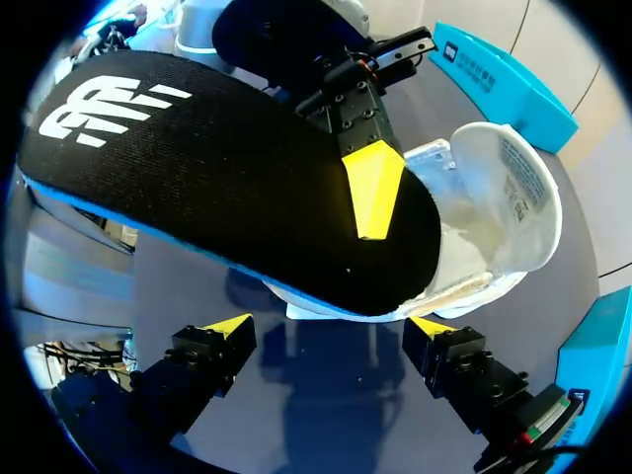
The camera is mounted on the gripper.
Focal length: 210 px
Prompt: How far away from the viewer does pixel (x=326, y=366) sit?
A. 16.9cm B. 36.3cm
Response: A

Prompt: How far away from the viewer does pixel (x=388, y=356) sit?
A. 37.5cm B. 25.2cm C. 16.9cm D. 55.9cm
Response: C

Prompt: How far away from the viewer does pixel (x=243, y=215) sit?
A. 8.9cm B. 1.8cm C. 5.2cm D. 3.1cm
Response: C

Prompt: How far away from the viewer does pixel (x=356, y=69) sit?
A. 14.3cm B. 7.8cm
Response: B

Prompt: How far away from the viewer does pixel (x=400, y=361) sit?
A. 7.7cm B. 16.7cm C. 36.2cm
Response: B

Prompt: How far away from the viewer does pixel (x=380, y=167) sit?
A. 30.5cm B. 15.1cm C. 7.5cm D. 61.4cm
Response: C

